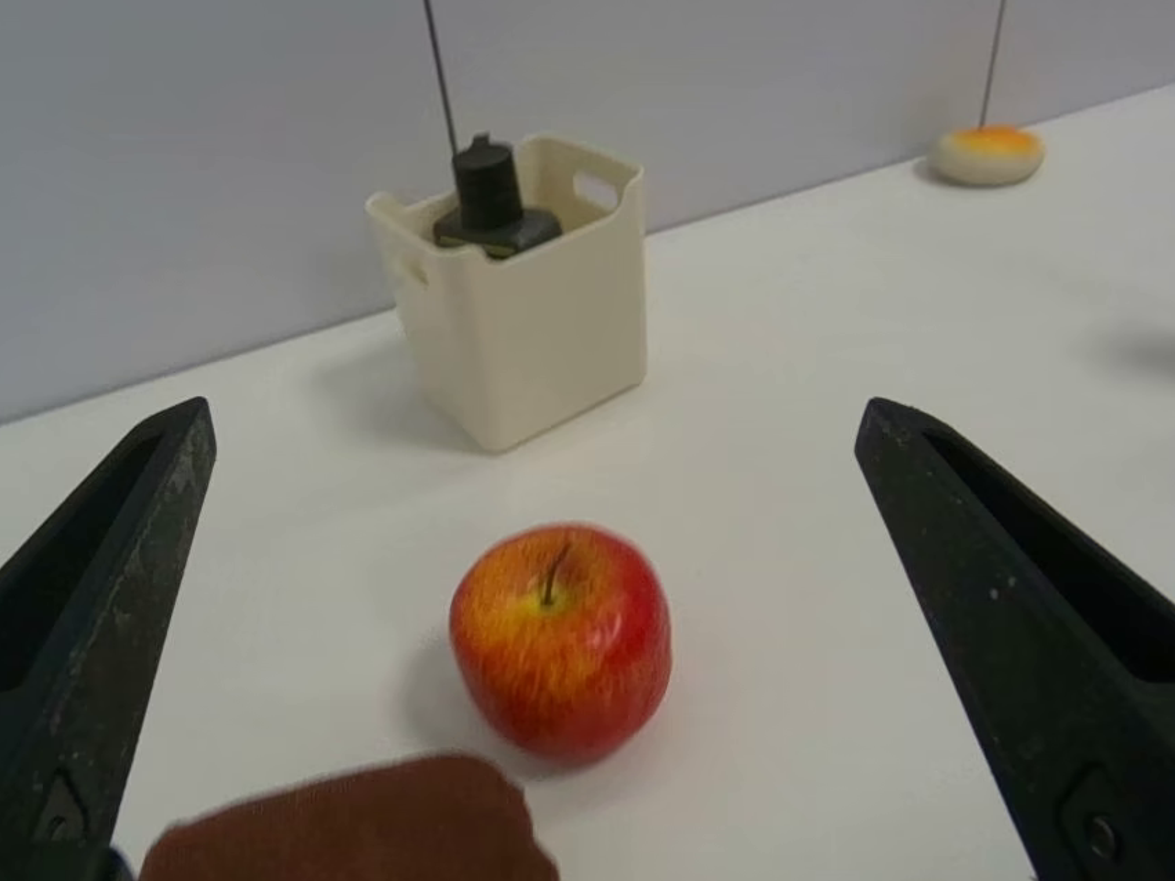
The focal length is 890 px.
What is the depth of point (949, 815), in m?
0.29
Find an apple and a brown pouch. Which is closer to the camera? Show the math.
Apple: at (559, 641), depth ~ 29.0 cm
Brown pouch: at (354, 847), depth ~ 24.6 cm
Compare the depths: 24.6 < 29.0
Answer: brown pouch
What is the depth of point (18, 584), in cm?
8.7
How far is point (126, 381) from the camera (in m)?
0.61
